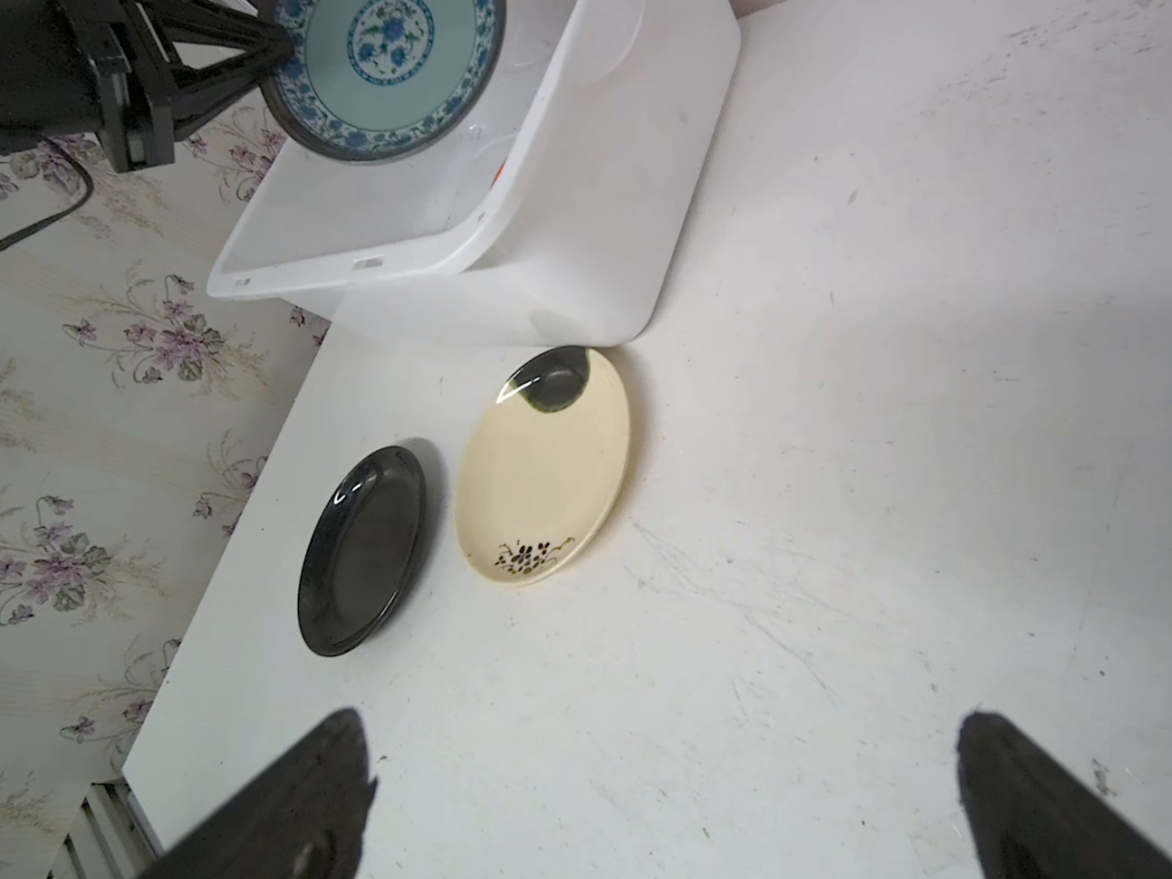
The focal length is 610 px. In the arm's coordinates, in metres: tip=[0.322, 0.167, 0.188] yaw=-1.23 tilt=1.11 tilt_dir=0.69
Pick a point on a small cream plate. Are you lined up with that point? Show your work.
Small cream plate: pixel (546, 451)
Spot straight below the gripper: (930, 762)
Gap right in the picture: about -0.206 m
Gap up in the picture: about 0.174 m
Picture right, in the arm's axes = (cos(yaw), sin(yaw)) = (cos(-1.23), sin(-1.23)) = (0.334, -0.942)
Picture up, in the arm's axes = (-sin(yaw), cos(yaw)) = (0.942, 0.334)
Move = gap right * picture right + gap up * picture up = -0.206 * (0.334, -0.942) + 0.174 * (0.942, 0.334) = (0.095, 0.252) m
Goal = tip + move = (0.322, 0.167) + (0.095, 0.252) = (0.417, 0.419) m
Length of the move = sqrt(0.095^2 + 0.252^2) = 0.269 m
Lined up (within 0.02 m)? 0.269 >= 0.02, so no
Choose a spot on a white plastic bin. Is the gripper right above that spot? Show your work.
White plastic bin: pixel (419, 247)
Spot straight below the gripper: (930, 762)
Gap right in the picture: about -0.160 m
Gap up in the picture: about 0.207 m
Picture right, in the arm's axes = (cos(yaw), sin(yaw)) = (cos(-1.23), sin(-1.23)) = (0.334, -0.942)
Picture up, in the arm's axes = (-sin(yaw), cos(yaw)) = (0.942, 0.334)
Move = gap right * picture right + gap up * picture up = -0.160 * (0.334, -0.942) + 0.207 * (0.942, 0.334) = (0.142, 0.220) m
Goal = tip + move = (0.322, 0.167) + (0.142, 0.220) = (0.464, 0.387) m
Length of the move = sqrt(0.142^2 + 0.220^2) = 0.262 m
Lined up (within 0.02 m)? 0.262 >= 0.02, so no
